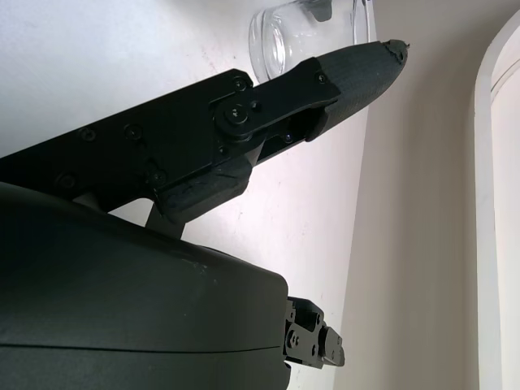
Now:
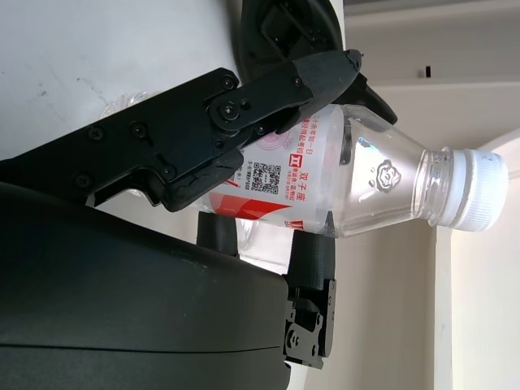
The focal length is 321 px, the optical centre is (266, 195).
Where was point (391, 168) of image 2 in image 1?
out of view
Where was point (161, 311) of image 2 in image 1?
on the gripper
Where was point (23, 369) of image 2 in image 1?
on the gripper
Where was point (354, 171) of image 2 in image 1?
out of view
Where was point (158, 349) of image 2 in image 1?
on the gripper
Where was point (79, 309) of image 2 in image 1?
on the gripper
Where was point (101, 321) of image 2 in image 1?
on the gripper
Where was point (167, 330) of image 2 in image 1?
on the gripper
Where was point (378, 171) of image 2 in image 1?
out of view
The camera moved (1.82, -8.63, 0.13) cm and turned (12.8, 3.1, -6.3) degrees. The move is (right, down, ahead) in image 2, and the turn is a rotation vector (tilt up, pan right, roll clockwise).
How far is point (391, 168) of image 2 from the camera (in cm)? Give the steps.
Match in image 1: out of view, so can't triangulate
Estimated depth ≈ 10.5 cm
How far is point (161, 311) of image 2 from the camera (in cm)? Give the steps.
Match in image 1: it moves with the camera, so can't triangulate
Estimated depth ≈ 6.2 cm
